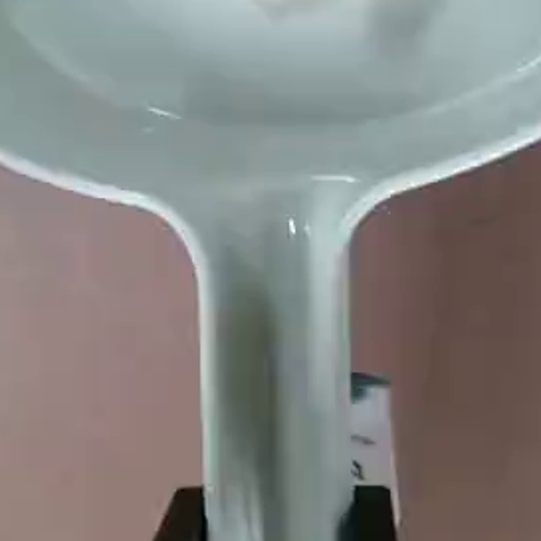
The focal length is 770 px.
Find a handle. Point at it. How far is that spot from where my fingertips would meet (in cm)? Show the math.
Where the fingertips would meet: at (287, 518), depth ≈ 15.6 cm
Handle: at (272, 254), depth ≈ 15.0 cm
Forward = object depth − fingertip depth = 15.0 − 15.6 = -0.6 cm
Right of the fingertips ≈ -0.3 cm
Down from the fingertips ≈ -5.4 cm
Total distance = √(forward² + right² + down²) = √((-0.6)² + (-0.3)² + (-5.4)²) = 5.4 cm
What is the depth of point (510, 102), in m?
0.178
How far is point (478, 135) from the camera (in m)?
0.159
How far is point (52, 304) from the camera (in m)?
0.390
